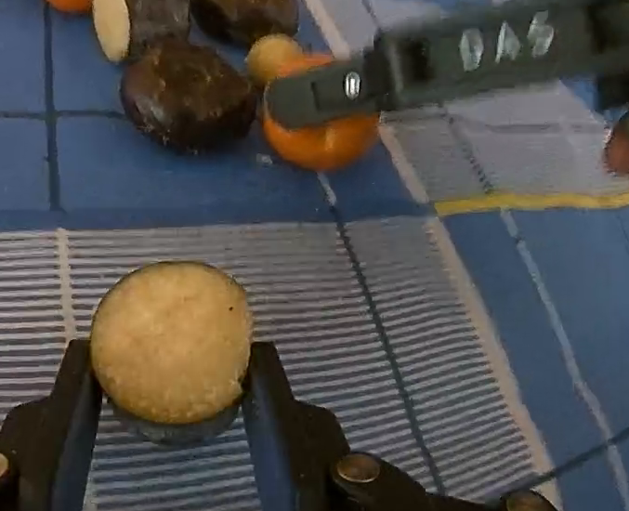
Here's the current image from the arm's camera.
1. camera distance: the spot at pixel <412, 176> less than the spot at pixel <158, 90>?
(A) Yes
(B) No
B
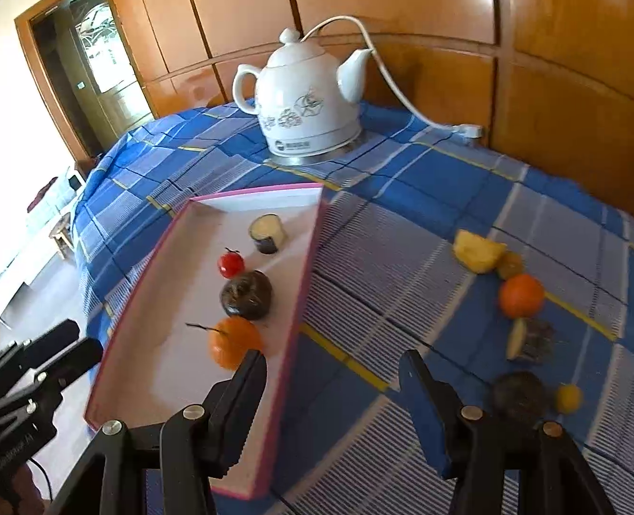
2. camera distance: the spot at pixel <160, 148> less than the spot at pixel <155, 98>?
(A) No
(B) Yes
B
